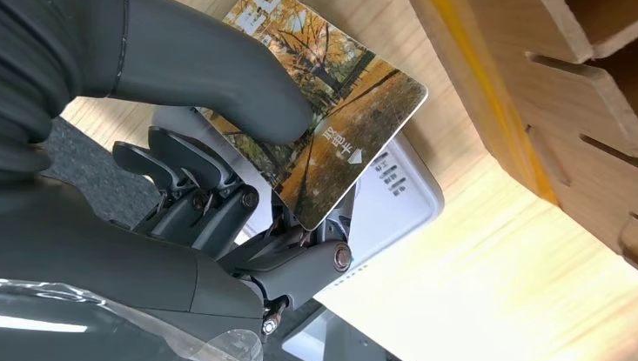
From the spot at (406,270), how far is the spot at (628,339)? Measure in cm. That's roughly 20.6 centimeters.
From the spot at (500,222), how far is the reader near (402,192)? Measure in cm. That's roughly 8.9 centimeters.
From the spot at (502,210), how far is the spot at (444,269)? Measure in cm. That's roughly 5.1 centimeters.
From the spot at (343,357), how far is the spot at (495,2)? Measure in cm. That's roughly 115.8 centimeters.
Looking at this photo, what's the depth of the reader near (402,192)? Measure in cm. Estimated at 18.1 centimeters.
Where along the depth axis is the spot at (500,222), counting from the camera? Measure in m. Estimated at 0.232 meters.
